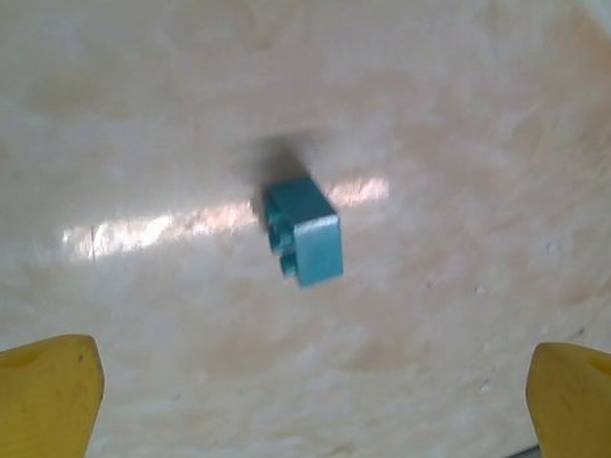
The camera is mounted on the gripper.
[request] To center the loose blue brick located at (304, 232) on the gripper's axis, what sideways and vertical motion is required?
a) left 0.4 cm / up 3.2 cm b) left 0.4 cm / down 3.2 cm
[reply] b
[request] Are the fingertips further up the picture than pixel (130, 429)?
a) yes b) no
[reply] a
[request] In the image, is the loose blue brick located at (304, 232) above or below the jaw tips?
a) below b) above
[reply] b
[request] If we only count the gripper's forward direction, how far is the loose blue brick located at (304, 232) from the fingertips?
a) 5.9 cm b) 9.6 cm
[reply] b
